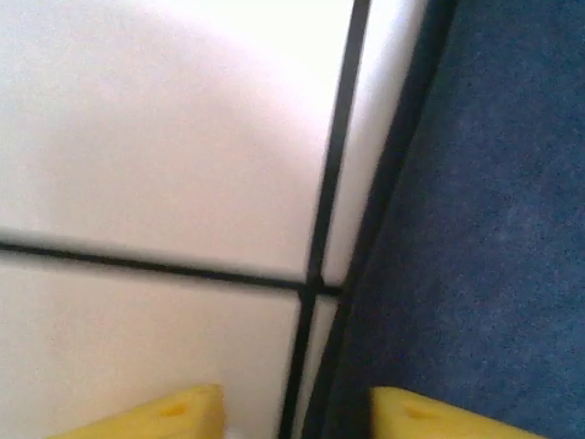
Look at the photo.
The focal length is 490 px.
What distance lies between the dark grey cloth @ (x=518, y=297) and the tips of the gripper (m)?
0.05 m.
